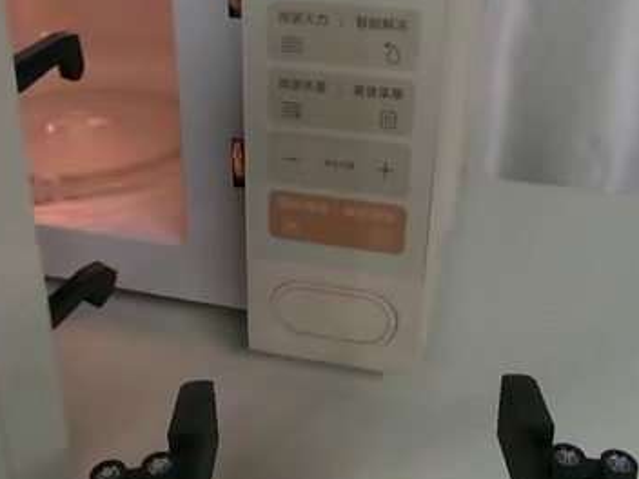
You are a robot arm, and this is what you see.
**Question:** Give an estimate of the overall length of the button. (Unit: millimetres) Just the number.
**Answer:** 57

**Question:** what depth is the button at
(Unit: millimetres) Just the number.
**Answer:** 319

